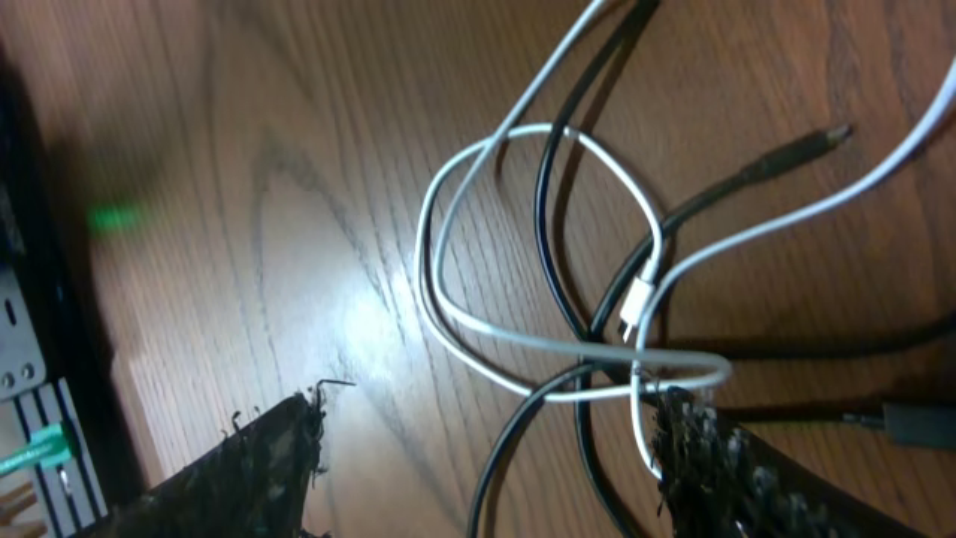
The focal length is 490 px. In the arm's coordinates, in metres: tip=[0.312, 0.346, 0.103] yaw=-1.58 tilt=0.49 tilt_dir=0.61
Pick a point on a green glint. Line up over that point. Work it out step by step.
Green glint: at (111, 220)
Spot straight below the gripper: (553, 342)
Error right in the picture ≈ -0.262 m
Error up in the picture ≈ 0.054 m
Picture right, in the arm's axes = (cos(yaw), sin(yaw)) = (cos(-1.58), sin(-1.58)) = (-0.009, -1.000)
Picture up, in the arm's axes = (-sin(yaw), cos(yaw)) = (1.000, -0.009)
Move = error right × picture right + error up × picture up = -0.262 × (-0.009, -1.000) + 0.054 × (1.000, -0.009) = (0.056, 0.262) m
New position = tip + move = (0.312, 0.346) + (0.056, 0.262) = (0.368, 0.608) m
Distance to move = √(0.056² + 0.262²) = 0.268 m
Lined up already (within 0.02 m)? 0.268 ≥ 0.02, so no
